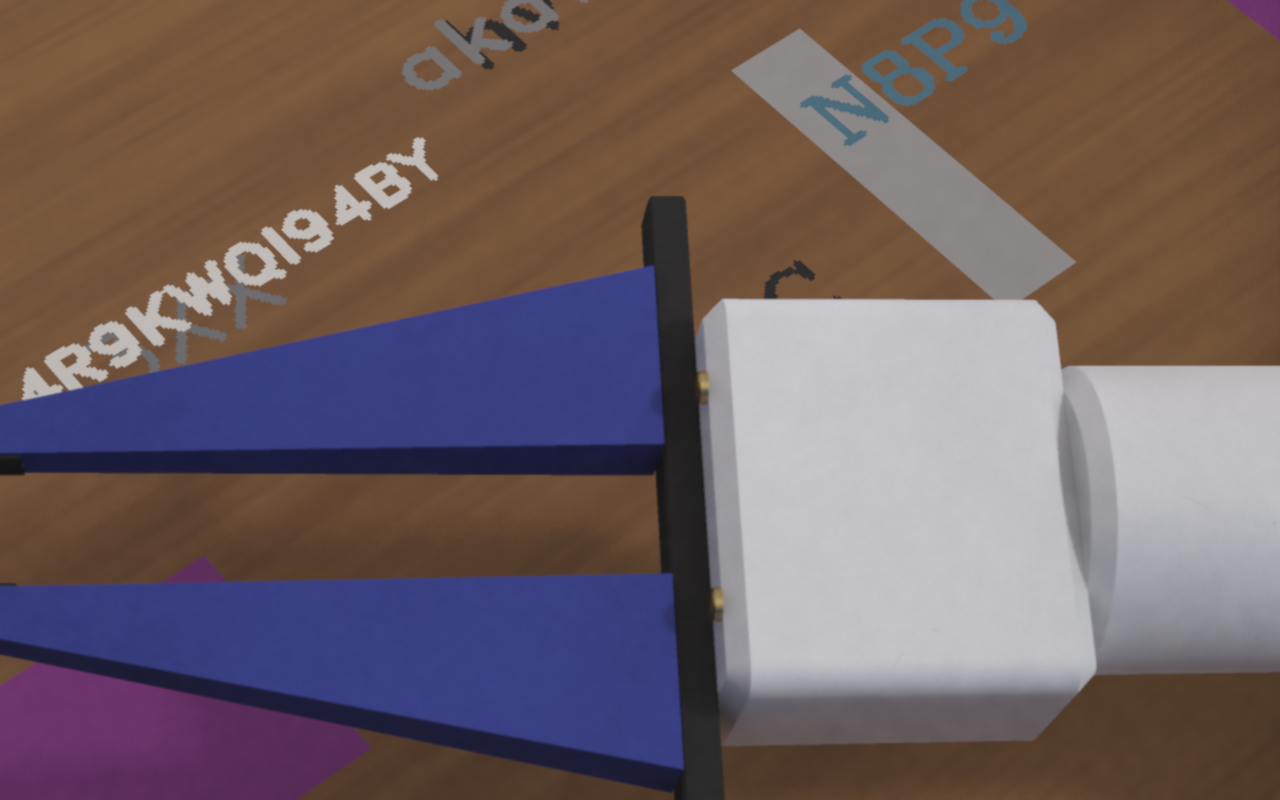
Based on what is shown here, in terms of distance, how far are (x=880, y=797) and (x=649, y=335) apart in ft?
0.34

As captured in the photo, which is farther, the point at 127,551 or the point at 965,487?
the point at 127,551

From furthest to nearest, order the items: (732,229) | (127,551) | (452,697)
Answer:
(732,229), (127,551), (452,697)

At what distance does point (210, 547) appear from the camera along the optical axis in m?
0.50

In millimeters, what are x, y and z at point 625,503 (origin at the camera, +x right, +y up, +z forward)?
(-3, -19, 510)

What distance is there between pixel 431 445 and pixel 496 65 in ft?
0.61

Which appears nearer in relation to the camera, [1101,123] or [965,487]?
[965,487]

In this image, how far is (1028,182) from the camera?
1.827ft

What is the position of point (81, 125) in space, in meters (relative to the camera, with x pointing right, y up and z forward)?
(-0.116, 0.057, 0.566)

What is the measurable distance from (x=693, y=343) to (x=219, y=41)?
0.657 feet

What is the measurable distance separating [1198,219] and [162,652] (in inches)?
9.93

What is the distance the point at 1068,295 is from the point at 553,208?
0.10m

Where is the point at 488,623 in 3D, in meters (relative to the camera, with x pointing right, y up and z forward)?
(-0.022, -0.032, 0.397)

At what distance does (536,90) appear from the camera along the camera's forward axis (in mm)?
572

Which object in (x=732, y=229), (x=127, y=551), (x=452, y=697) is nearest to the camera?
(x=452, y=697)

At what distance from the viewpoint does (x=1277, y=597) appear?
40.3cm

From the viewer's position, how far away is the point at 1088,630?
15.69 inches

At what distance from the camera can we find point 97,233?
1.800 feet

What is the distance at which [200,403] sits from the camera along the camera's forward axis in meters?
0.41

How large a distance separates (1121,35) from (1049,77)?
0.02 metres

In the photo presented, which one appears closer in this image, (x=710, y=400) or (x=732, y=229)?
(x=710, y=400)

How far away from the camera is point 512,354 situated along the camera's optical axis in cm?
41.3

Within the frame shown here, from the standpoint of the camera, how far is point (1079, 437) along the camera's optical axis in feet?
1.33
